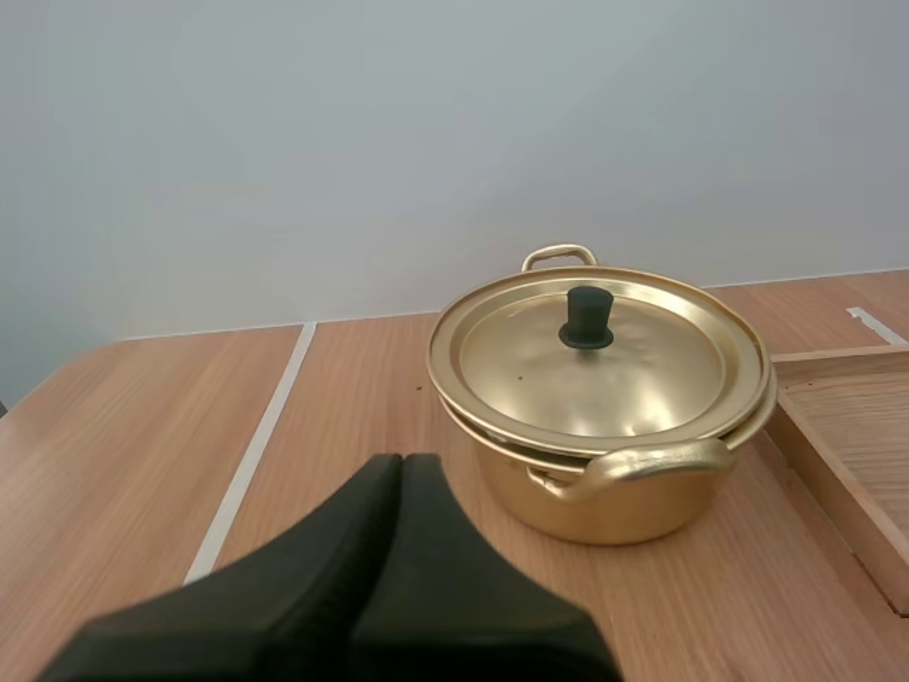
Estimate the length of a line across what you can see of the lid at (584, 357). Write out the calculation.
Physical size ~ 16.7 cm
Edges: (448, 309), (748, 416)
Apparent size = sqrt((748 - 448)**2 + (416 - 309)**2) = 319 px
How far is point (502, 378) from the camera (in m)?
0.269
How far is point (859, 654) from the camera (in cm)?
21.3
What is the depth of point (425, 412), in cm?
37.3
